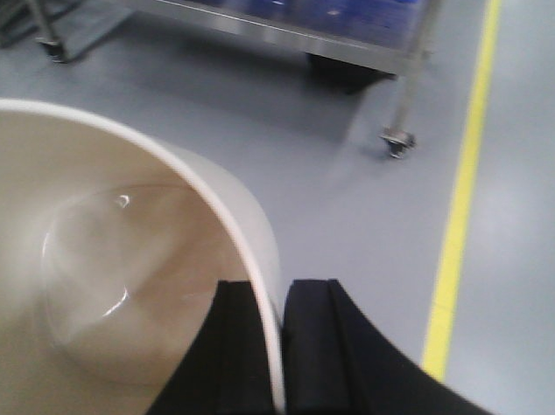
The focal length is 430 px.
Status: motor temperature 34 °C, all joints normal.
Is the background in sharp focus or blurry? The background is somewhat blurry.
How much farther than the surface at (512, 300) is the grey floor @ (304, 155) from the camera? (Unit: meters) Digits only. 0.32
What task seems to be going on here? A gripper seems to be holding or handling a pale, round, cup-like object.
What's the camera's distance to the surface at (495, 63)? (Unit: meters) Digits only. 1.87
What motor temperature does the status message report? The status message reports a motor temperature of 34 °C.
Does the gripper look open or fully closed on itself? It's hard to be sure, because the pale round object hides part of the gripper, but the black fingertips in view look close together.
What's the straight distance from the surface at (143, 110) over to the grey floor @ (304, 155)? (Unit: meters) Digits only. 0.64
